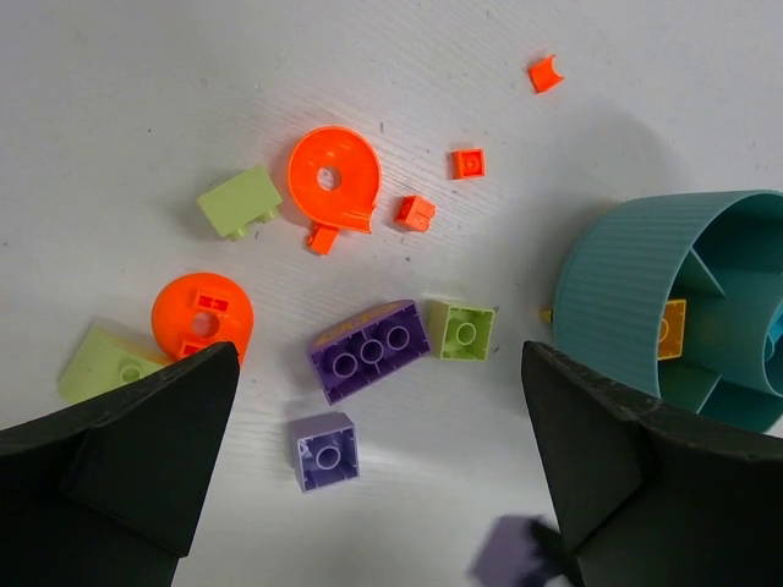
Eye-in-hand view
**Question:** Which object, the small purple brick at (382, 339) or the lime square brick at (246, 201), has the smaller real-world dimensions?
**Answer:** The lime square brick.

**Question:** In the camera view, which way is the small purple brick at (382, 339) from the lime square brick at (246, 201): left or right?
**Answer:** Right.

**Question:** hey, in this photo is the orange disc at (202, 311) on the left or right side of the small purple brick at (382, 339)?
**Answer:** Left.

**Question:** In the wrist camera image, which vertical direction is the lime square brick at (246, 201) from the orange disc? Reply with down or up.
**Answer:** Up.

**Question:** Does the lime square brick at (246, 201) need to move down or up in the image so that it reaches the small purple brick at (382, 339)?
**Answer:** Down.

